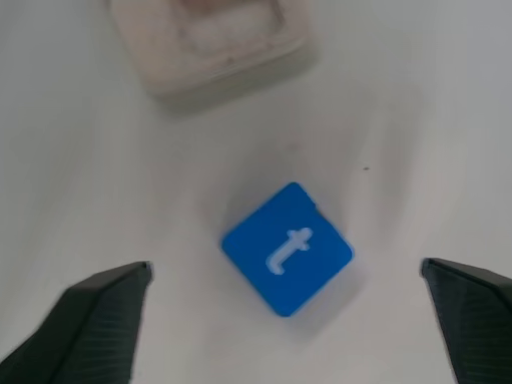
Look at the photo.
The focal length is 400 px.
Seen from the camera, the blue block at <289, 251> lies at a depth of 13 centimeters.
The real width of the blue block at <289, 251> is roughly 3 centimeters.
